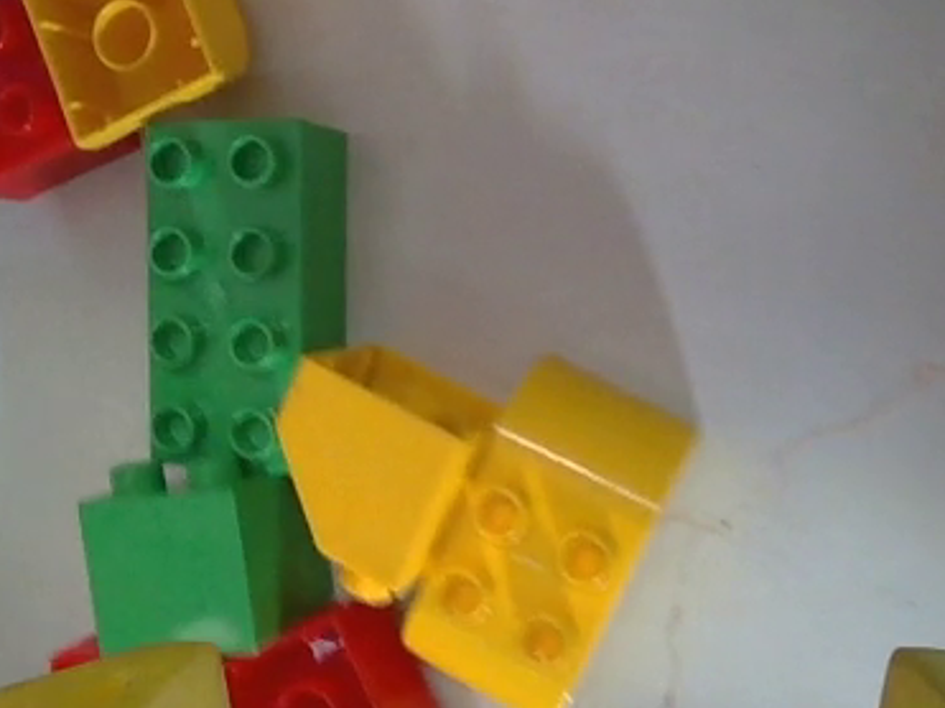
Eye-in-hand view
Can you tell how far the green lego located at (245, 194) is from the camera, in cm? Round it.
18
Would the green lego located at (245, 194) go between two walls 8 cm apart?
Yep.
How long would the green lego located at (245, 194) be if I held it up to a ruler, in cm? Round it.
6
